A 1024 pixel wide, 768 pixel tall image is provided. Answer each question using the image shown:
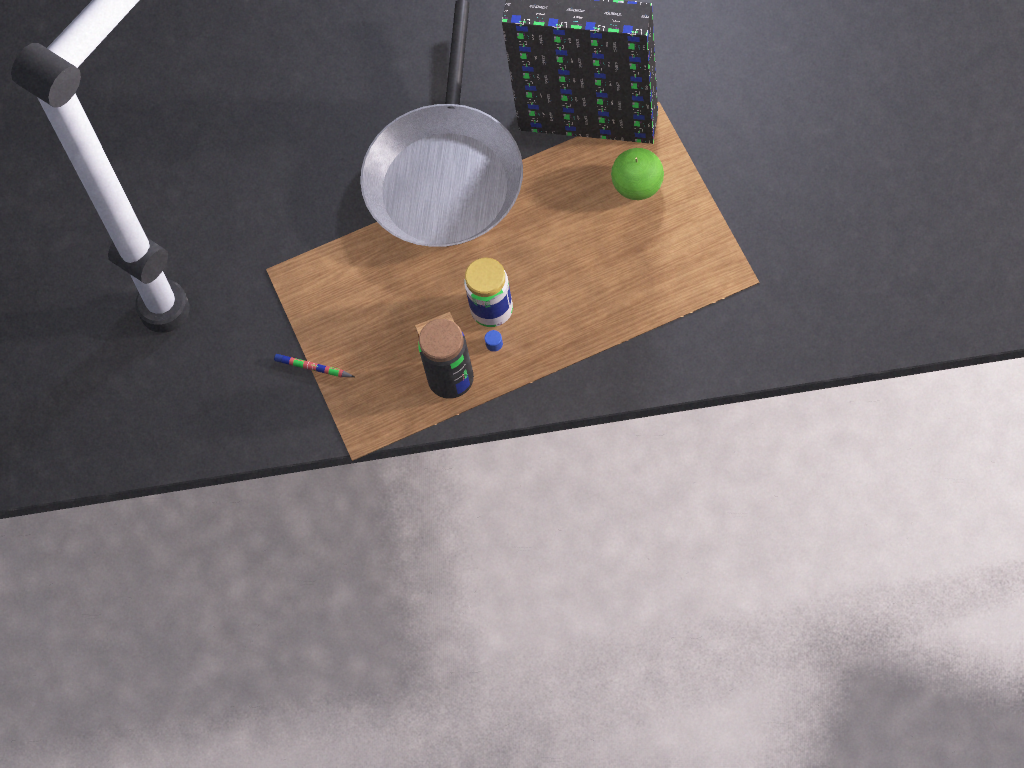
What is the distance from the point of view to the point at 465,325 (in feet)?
11.27

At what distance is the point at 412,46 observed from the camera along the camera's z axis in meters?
3.64

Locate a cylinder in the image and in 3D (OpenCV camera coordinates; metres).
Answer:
(493, 340), at (-0.026, -0.062, 3.396)

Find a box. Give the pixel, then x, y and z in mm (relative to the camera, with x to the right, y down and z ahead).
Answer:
(583, 67), at (101, -448, 3369)

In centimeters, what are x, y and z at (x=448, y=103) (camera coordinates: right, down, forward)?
(-9.4, -41.7, 354.1)

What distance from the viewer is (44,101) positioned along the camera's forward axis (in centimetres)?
289.0

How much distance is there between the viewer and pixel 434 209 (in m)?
3.51

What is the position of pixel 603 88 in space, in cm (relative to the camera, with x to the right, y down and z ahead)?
(13.1, -42.3, 341.2)

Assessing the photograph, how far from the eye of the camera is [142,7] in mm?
3715

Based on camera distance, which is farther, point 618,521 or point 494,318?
point 618,521

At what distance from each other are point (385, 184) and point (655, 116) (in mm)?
412

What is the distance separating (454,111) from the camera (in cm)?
354.2

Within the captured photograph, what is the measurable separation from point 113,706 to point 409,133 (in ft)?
4.11

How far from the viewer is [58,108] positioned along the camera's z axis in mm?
2924

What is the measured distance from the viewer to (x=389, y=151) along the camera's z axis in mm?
3546

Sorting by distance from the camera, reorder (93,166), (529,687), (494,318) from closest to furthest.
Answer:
(93,166) < (494,318) < (529,687)

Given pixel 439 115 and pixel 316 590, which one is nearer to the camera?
pixel 439 115

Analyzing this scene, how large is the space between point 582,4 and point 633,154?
25.8cm

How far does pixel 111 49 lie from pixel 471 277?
75.7cm
